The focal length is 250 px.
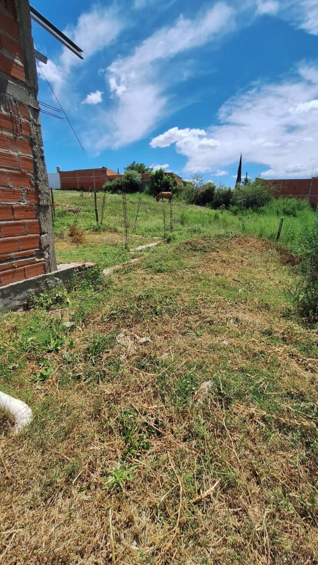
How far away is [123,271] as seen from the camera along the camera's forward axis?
16.6ft

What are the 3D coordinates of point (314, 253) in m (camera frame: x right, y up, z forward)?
(2.47, 0.46, 3.98)

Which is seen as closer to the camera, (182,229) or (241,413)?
(241,413)

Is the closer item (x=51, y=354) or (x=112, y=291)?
(x=51, y=354)

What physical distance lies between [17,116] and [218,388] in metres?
3.55

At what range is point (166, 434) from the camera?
5.33 ft

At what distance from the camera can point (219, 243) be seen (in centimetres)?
762

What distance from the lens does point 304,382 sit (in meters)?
2.07

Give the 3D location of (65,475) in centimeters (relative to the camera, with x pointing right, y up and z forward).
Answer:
(-50, -104, 135)

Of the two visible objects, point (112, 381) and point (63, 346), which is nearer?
point (112, 381)

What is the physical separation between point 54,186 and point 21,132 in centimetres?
2855

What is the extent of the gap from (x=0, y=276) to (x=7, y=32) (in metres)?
2.64

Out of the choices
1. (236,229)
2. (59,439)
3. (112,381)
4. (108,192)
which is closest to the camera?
(59,439)

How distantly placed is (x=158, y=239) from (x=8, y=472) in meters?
8.28

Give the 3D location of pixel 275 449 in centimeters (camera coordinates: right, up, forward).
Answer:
(72, -103, 153)

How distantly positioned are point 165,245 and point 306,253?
407 cm

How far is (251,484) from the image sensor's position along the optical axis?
135cm

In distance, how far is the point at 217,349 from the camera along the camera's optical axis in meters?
2.48

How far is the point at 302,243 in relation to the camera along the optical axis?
18.9 feet

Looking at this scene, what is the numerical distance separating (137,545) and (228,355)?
5.09 feet

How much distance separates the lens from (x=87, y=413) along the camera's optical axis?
1743mm

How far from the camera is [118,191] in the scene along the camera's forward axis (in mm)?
23790

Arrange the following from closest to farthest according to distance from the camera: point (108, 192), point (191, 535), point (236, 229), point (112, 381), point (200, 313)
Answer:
point (191, 535)
point (112, 381)
point (200, 313)
point (236, 229)
point (108, 192)
